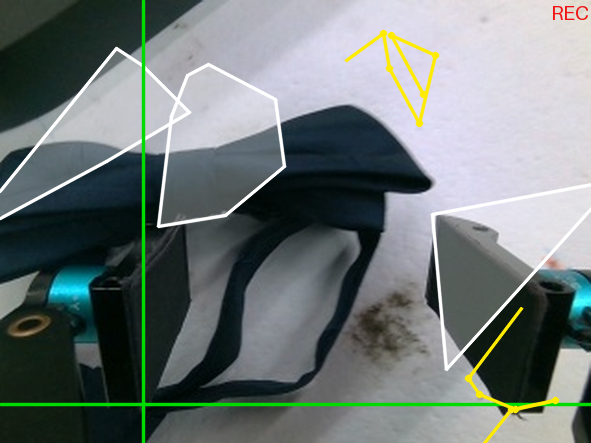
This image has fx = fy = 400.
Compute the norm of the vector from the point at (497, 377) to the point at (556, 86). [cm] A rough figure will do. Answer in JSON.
{"answer_cm": 12}

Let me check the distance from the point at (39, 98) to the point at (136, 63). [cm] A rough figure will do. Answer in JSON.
{"answer_cm": 3}

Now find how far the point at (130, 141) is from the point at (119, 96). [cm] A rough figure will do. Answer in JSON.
{"answer_cm": 2}

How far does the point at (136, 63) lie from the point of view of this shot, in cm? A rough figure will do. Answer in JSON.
{"answer_cm": 14}

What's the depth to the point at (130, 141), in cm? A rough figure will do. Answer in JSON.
{"answer_cm": 13}

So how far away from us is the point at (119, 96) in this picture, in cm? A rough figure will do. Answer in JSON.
{"answer_cm": 14}

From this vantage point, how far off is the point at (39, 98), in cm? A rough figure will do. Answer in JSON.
{"answer_cm": 13}

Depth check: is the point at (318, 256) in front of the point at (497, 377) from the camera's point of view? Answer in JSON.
{"answer": false}

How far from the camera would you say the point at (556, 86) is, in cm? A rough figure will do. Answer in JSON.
{"answer_cm": 15}

